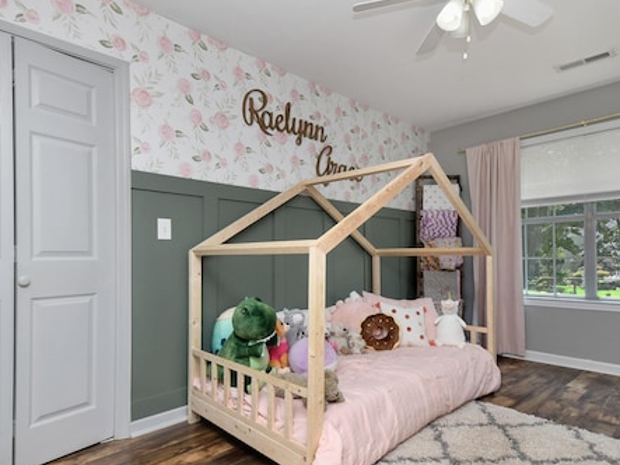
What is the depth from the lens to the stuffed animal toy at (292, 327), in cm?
248.6
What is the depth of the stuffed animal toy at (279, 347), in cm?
228.3
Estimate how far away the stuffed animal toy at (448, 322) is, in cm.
286.7
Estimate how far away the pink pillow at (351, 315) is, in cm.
296.3
